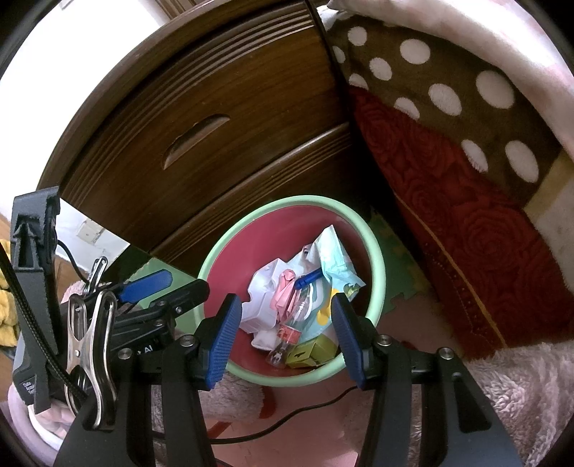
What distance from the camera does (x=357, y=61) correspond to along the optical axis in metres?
0.15

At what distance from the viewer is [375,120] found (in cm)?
19.4

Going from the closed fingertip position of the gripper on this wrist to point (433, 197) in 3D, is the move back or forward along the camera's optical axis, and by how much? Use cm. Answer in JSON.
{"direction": "forward", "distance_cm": 4.7}

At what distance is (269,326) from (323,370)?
0.382 feet

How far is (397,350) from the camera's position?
0.07m

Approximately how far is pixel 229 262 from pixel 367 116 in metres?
0.26

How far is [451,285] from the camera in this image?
0.687 ft

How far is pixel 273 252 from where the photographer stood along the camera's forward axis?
12.02 inches

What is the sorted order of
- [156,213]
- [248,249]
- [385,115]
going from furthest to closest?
[248,249] → [156,213] → [385,115]

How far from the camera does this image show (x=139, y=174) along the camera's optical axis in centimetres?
20.0

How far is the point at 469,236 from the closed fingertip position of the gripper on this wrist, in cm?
16.8

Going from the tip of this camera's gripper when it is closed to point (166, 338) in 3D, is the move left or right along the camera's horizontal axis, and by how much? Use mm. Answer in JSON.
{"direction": "left", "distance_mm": 73}

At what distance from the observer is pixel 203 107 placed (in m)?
0.18

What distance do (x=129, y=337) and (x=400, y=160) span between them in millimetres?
266

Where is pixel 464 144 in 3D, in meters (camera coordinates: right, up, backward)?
(0.124, 0.067, -0.106)

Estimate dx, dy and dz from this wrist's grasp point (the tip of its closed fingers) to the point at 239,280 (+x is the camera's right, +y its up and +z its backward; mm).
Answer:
(-72, -22, -194)

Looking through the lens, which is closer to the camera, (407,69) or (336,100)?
(407,69)

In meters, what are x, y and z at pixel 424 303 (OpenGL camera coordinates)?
(0.254, -0.115, -0.339)

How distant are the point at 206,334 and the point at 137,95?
0.702 feet

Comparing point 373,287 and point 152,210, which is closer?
point 373,287

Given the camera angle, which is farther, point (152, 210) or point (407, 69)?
point (152, 210)

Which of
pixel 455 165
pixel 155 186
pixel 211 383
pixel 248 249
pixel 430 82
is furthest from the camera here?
pixel 248 249

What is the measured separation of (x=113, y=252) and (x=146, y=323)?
2.719 ft

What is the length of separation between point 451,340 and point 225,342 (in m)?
0.39

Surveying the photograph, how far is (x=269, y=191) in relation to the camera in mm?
291

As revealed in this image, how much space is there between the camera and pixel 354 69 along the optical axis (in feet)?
0.54

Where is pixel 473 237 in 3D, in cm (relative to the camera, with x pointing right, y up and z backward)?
(16.2, 0.3, -14.1)
